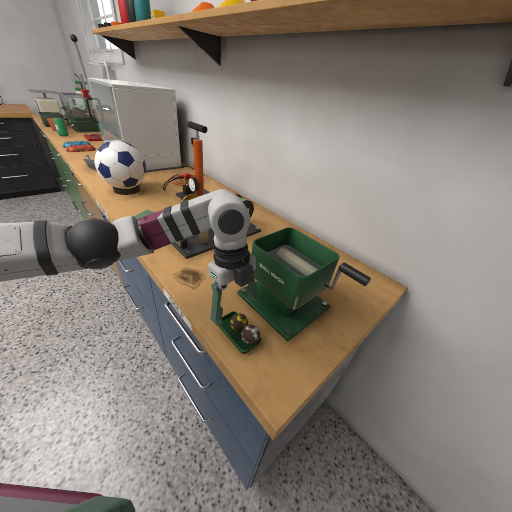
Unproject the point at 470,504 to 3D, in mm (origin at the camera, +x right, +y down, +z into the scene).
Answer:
(793, 919, 873)

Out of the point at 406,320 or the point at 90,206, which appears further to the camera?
the point at 90,206

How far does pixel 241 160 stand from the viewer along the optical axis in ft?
3.916

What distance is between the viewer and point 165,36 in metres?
1.226

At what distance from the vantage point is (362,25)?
2.000ft

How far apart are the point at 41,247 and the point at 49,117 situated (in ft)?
8.259

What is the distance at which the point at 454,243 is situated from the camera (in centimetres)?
65.1

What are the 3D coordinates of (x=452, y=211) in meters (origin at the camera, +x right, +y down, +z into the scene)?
(0.525, -0.119, 0.631)

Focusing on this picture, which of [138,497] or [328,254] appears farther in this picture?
[138,497]

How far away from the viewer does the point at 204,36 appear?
986 millimetres

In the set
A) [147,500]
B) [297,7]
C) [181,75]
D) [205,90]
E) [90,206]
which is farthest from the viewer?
[90,206]

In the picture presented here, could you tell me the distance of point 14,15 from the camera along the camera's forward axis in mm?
2514

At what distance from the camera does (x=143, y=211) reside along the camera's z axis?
101.1 centimetres

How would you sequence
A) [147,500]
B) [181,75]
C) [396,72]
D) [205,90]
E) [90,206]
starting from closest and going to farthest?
[396,72], [147,500], [205,90], [181,75], [90,206]

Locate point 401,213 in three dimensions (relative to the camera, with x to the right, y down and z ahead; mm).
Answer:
(447, -131, 725)

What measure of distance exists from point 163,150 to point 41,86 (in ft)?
9.545

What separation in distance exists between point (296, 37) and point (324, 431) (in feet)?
5.549

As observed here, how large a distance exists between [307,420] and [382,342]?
1.846 feet

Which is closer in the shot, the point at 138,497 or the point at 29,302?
the point at 138,497

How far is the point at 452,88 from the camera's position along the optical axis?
556 mm

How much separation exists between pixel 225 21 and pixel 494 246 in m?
1.015

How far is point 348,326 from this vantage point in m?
0.624

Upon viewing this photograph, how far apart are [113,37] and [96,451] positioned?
2.369 m
